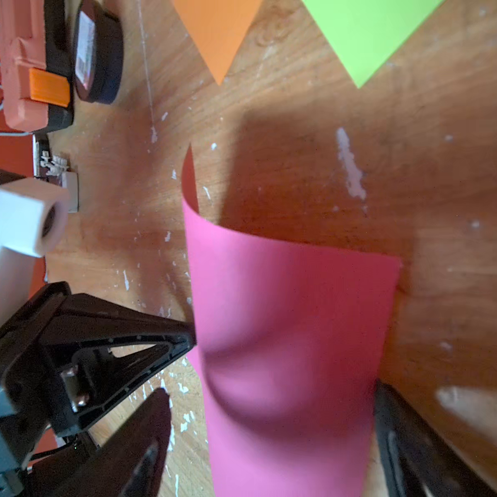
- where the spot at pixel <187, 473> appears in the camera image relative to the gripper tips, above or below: below
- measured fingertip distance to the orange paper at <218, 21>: 18.2 centimeters
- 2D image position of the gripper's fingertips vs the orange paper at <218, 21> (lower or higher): lower
